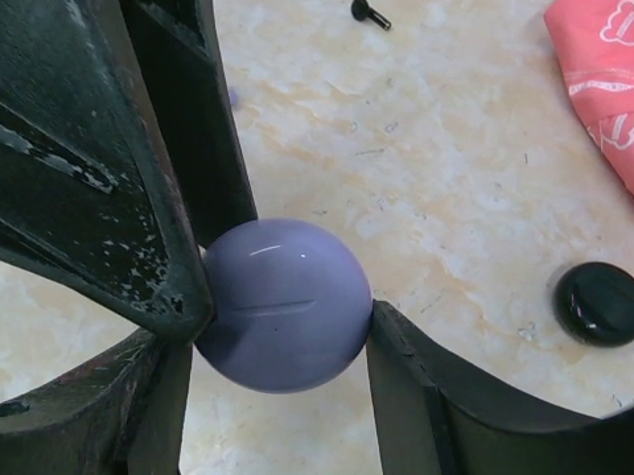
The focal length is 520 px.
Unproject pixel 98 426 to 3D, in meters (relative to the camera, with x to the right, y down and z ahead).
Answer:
(-0.031, 0.027, 0.072)

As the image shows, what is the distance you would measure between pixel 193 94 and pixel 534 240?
251 mm

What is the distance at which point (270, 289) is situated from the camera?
125mm

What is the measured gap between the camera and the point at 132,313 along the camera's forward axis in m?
0.103

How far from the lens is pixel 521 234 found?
1.056 ft

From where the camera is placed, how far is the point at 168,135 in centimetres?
13.9

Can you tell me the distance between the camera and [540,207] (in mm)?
330

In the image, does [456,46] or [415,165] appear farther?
[456,46]

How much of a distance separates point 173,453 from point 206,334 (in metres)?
0.029

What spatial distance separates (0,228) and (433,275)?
0.814 feet

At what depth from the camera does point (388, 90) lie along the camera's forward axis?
0.360m

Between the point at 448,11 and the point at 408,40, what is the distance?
46mm

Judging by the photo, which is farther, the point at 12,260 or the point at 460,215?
the point at 460,215

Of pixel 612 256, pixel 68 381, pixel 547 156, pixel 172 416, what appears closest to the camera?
pixel 68 381

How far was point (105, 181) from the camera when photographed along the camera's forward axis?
0.301ft

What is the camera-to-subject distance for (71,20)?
0.080 m

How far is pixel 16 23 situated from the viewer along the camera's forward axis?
0.081 metres

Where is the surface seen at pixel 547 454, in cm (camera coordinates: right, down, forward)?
(2.1, 2.0, 4.8)

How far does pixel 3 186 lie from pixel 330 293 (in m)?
0.073

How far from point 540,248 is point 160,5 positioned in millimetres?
267

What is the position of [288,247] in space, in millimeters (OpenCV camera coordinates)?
(-7, 2, 126)

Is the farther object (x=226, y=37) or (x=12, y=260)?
(x=226, y=37)

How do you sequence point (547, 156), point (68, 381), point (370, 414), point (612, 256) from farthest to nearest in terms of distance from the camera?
point (547, 156) → point (612, 256) → point (370, 414) → point (68, 381)
